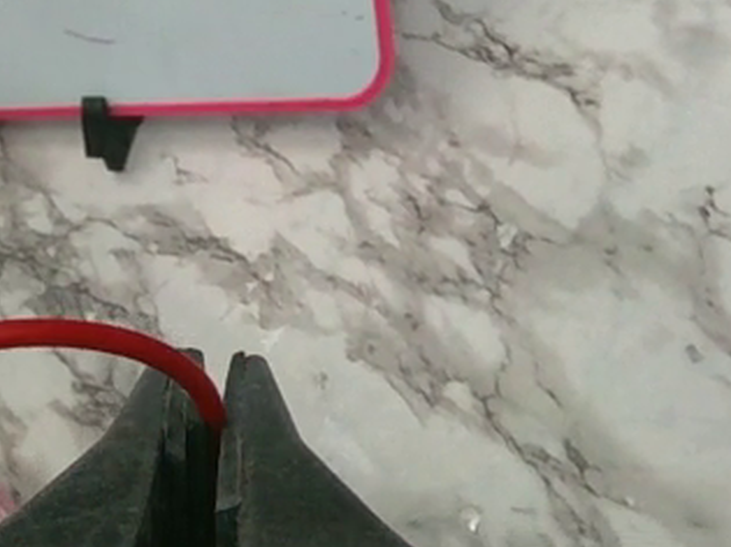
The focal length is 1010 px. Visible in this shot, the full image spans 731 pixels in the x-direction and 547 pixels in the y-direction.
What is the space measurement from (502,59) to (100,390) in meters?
0.25

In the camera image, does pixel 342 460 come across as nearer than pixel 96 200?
Yes

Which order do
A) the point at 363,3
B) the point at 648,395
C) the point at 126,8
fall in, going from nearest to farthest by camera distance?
the point at 648,395, the point at 363,3, the point at 126,8

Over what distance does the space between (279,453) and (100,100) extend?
42.2 cm

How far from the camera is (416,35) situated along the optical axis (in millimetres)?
499

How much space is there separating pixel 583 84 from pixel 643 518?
19.1 centimetres

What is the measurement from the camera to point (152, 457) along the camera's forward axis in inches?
3.89

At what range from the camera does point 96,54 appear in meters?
0.49

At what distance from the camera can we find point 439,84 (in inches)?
19.05

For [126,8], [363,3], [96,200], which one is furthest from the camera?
[96,200]

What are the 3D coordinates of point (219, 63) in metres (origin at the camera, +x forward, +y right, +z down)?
(0.467, -0.069, -0.099)

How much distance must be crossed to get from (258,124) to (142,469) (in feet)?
1.39

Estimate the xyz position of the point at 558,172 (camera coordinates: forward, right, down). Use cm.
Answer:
(45.0, 8.3, -4.4)

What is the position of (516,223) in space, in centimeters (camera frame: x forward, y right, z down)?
(44.7, 6.4, -2.2)

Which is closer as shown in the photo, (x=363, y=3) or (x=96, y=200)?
(x=363, y=3)

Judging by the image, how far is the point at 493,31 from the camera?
19.16 inches

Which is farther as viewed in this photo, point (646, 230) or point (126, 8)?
point (126, 8)

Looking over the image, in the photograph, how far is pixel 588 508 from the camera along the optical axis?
396 millimetres

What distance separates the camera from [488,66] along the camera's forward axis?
48.0 cm

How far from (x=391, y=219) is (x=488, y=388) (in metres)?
0.09

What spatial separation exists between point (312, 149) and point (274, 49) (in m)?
0.06

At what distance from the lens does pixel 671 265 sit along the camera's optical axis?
42.2 centimetres

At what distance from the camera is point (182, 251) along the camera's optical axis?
19.29 inches
